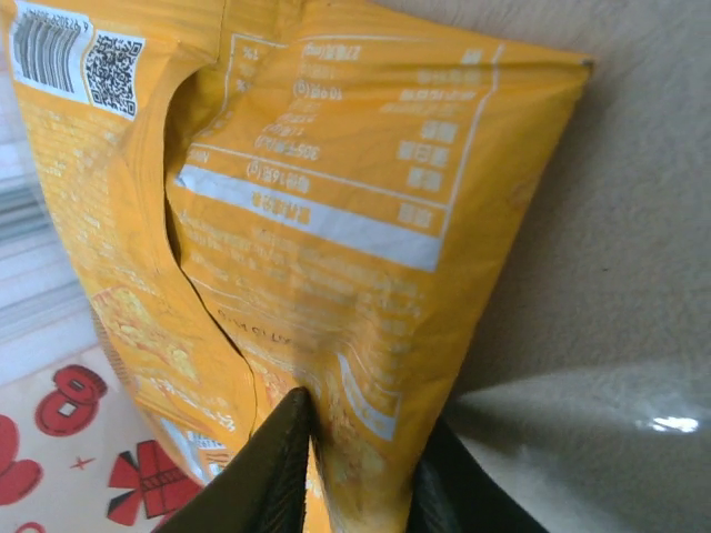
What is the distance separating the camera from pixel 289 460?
7.0cm

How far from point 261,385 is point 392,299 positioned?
0.197 feet

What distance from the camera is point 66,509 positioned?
252 mm

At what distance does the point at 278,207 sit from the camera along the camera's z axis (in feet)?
0.23

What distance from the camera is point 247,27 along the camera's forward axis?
76mm

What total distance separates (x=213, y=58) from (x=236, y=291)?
43 mm

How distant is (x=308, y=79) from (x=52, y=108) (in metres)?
0.07

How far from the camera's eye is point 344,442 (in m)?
0.08

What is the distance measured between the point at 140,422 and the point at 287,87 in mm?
289

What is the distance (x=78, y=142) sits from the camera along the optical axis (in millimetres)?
101

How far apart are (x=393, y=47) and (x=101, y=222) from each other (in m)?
0.08

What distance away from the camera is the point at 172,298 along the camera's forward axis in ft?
0.35

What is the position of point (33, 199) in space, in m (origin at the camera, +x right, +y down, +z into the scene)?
(-0.493, -0.100, 0.671)

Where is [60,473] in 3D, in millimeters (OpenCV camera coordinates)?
(-174, 125, 258)

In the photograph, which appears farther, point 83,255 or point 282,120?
point 83,255

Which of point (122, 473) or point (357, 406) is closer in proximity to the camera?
point (357, 406)

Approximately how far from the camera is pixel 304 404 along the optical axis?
8.5 centimetres

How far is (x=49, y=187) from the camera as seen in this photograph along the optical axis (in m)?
0.12

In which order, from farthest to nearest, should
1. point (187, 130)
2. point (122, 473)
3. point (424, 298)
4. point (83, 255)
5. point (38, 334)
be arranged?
point (38, 334) > point (122, 473) > point (83, 255) > point (187, 130) > point (424, 298)

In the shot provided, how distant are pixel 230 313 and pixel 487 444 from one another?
0.06 meters

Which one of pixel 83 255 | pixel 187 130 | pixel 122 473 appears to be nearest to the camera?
pixel 187 130

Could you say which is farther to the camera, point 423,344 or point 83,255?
point 83,255

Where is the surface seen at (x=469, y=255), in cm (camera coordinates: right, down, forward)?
(1.6, -0.1, 6.0)
